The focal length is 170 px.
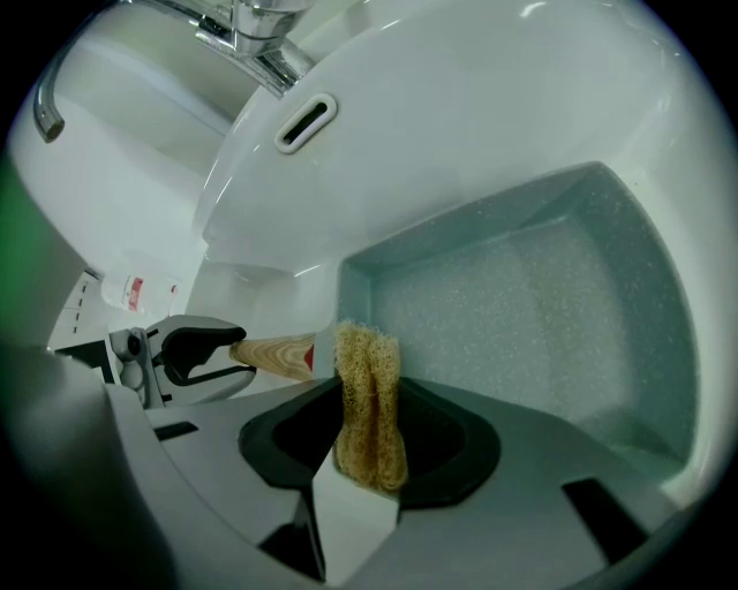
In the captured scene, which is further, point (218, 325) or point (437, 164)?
point (218, 325)

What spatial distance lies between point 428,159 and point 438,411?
0.138m

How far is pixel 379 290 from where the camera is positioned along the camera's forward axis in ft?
0.485

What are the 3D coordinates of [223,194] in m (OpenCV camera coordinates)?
(-0.149, -0.101, 0.130)

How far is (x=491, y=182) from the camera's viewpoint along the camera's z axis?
9.2 centimetres

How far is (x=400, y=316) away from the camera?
0.435 feet

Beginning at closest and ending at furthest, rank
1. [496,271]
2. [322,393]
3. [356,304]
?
[322,393], [496,271], [356,304]

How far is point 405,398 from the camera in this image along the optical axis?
0.278 feet

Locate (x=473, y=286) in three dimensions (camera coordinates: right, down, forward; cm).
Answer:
(6.9, -0.5, 10.8)

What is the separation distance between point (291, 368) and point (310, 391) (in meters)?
0.062

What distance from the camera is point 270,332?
9.24 inches

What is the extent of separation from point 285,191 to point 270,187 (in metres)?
0.015

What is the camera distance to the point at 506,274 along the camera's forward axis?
0.096 meters

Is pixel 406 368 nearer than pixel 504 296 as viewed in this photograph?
No

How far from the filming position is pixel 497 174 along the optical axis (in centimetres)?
8.7

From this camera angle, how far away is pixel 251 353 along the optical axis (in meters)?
0.150

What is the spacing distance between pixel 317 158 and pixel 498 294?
0.153m

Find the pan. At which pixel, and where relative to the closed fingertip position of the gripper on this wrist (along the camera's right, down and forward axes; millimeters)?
(520, 301), offset (99, -49, -19)
